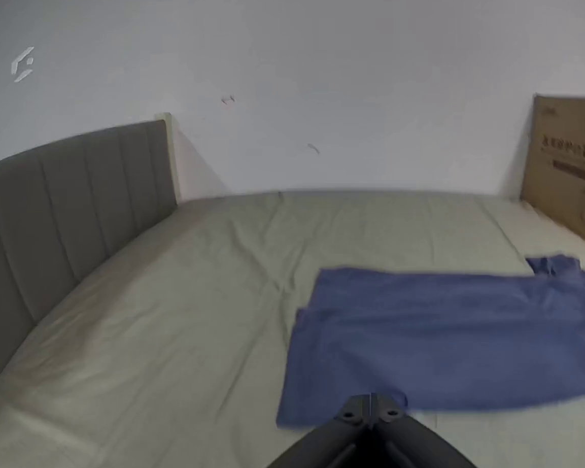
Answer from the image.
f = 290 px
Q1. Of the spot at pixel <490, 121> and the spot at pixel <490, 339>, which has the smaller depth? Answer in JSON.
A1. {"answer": "spot at pixel <490, 339>"}

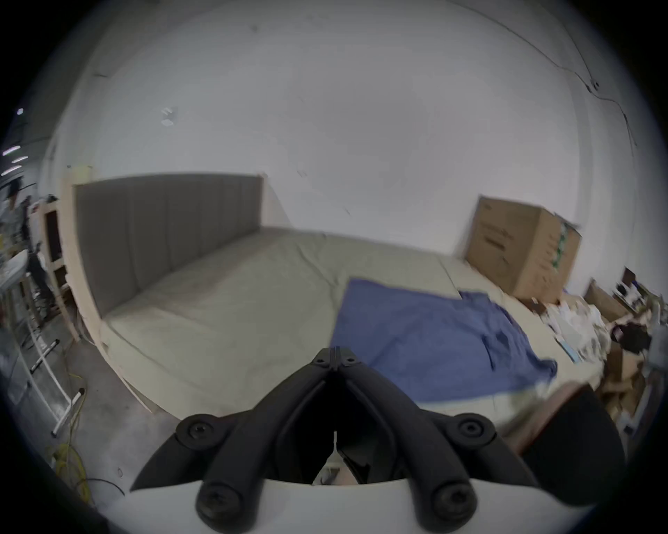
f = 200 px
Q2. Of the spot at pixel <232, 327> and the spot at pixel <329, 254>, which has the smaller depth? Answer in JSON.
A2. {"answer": "spot at pixel <232, 327>"}

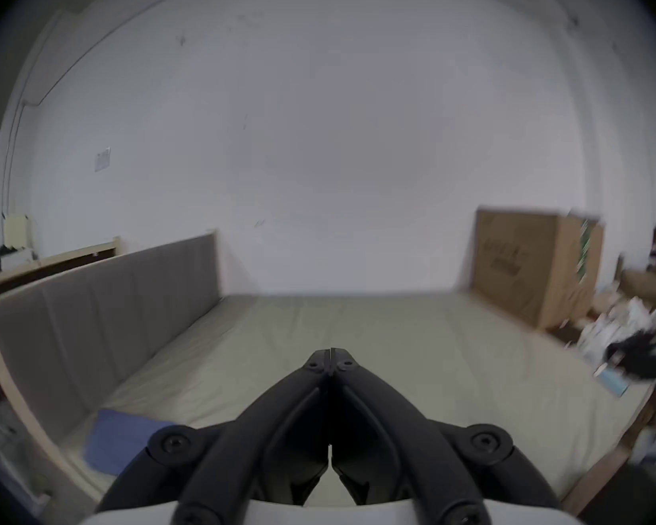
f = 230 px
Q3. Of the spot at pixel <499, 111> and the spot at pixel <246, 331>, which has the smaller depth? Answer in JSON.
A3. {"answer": "spot at pixel <246, 331>"}

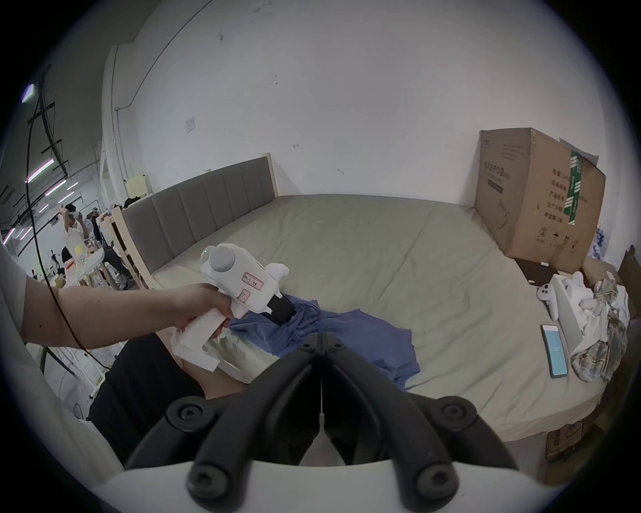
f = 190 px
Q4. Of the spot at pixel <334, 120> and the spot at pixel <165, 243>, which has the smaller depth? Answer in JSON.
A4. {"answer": "spot at pixel <165, 243>"}

